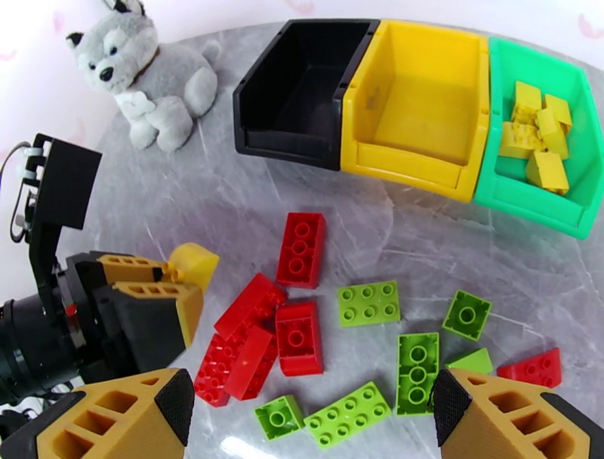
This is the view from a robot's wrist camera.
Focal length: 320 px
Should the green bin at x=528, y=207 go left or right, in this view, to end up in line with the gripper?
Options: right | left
left
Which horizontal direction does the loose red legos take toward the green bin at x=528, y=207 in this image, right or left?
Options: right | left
right
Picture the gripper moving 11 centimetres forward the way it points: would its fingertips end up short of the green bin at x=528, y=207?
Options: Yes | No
Yes
